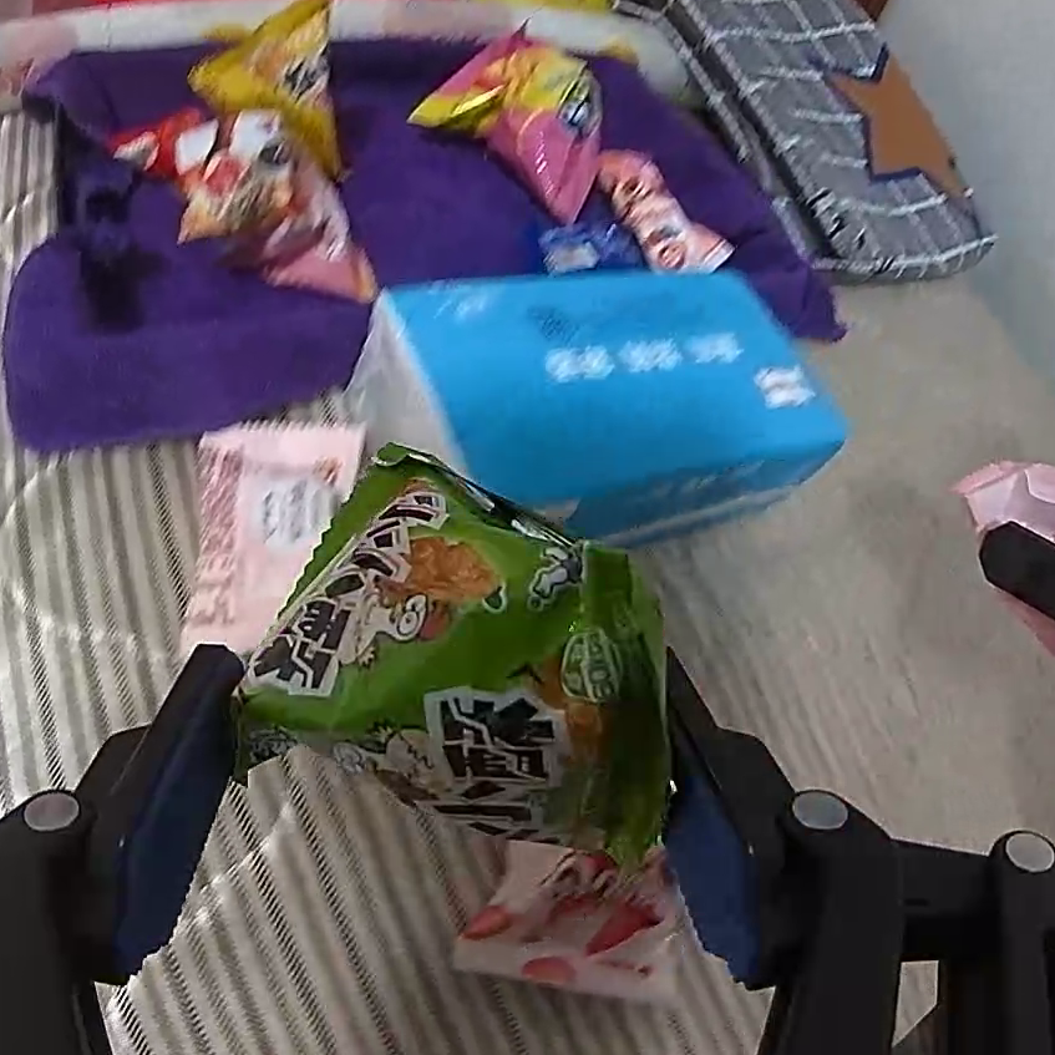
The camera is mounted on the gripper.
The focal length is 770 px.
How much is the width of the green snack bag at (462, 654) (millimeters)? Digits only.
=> 54
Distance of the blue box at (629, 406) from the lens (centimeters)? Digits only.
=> 22.4
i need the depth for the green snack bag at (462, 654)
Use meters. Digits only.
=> 0.097
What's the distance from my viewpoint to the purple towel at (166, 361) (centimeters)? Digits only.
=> 22.6
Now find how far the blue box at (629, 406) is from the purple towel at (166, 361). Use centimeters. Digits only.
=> 14.2
